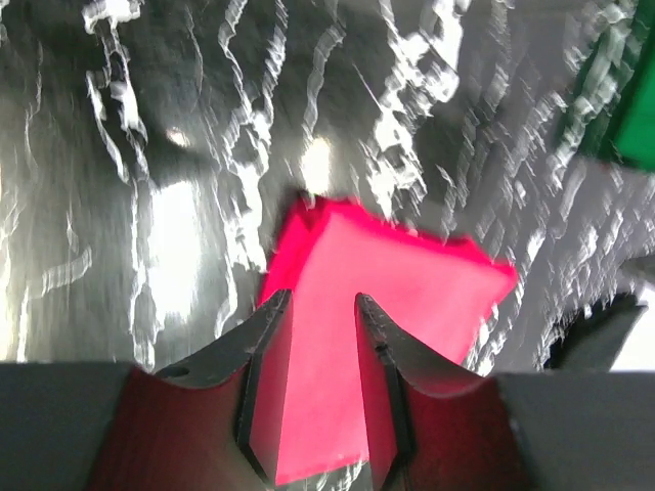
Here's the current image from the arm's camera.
1. From the camera, how far is the surface at (232, 35)?
a: 7.4 inches
b: 11.7 inches
a
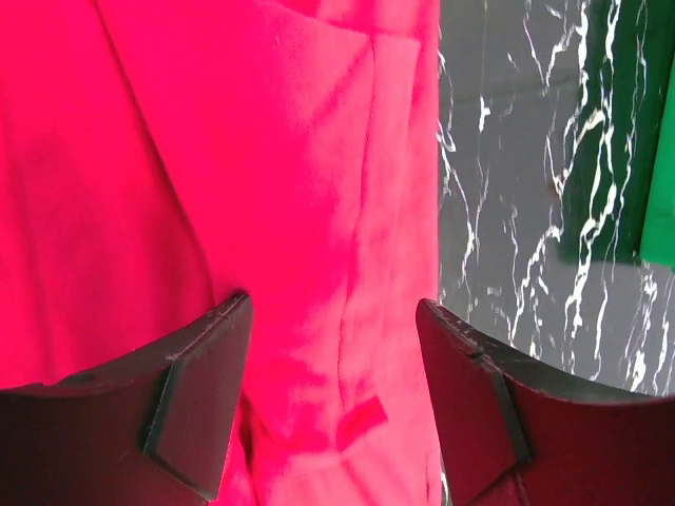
2. From the camera, how far is the surface at (510, 373)?
a: 6.2 inches
b: 3.2 inches
b
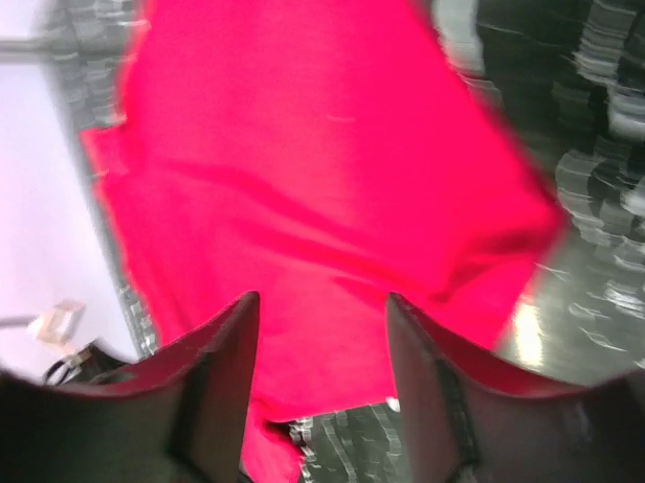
3. From the camera, how far is the surface at (146, 267)?
a: 25.4 inches
b: 14.6 inches
c: 44.2 inches
a
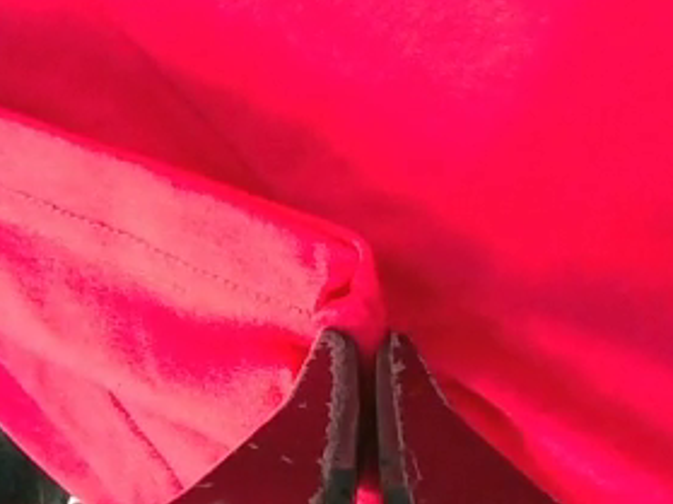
4. From the camera, how far is the surface at (469, 15)?
a: 2.6 inches
b: 5.7 inches
b
